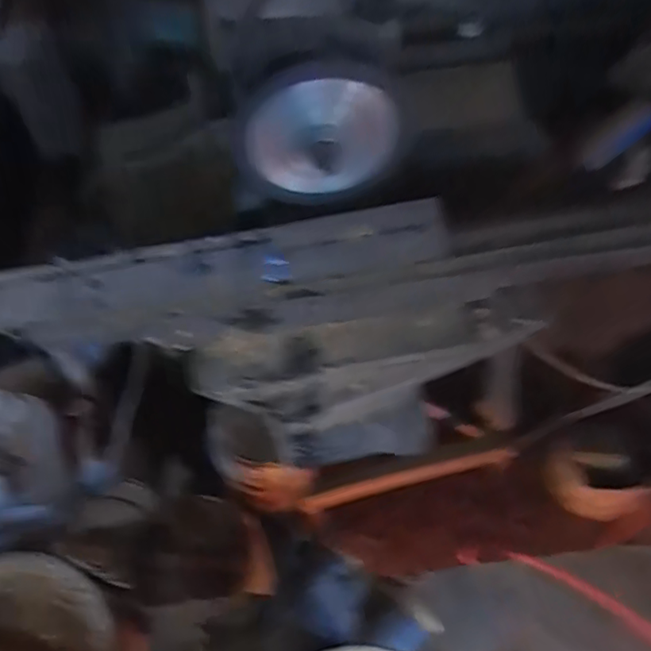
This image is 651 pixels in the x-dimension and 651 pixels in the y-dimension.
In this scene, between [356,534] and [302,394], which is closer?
[302,394]

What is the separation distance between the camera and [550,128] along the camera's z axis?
57.06 inches

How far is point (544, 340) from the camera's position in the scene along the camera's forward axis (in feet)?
3.263

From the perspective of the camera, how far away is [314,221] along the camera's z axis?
1.405ft

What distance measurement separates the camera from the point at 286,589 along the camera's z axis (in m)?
0.630

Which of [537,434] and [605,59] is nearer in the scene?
[537,434]

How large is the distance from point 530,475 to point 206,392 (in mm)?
749

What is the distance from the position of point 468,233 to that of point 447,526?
2.514 ft

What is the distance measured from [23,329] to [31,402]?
0.609 m

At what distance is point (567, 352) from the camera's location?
3.296 ft

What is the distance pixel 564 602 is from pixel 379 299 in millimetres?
391

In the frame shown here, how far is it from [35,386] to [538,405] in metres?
1.029

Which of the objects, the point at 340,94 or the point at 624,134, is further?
the point at 624,134

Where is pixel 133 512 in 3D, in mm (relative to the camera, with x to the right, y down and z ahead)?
(-291, 283, 879)

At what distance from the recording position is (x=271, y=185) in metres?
0.418

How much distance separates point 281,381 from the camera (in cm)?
47.2

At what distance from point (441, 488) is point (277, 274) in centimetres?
76.9

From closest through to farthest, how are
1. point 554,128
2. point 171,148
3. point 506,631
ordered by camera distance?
1. point 506,631
2. point 171,148
3. point 554,128

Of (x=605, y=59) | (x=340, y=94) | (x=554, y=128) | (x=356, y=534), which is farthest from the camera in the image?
(x=554, y=128)

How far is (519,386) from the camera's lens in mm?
1071

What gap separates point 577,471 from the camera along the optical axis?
3.222ft

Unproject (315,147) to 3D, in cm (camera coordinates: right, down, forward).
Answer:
(-0.7, -12.2, 39.7)

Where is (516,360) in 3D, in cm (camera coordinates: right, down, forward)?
(33.8, 6.3, 102.6)
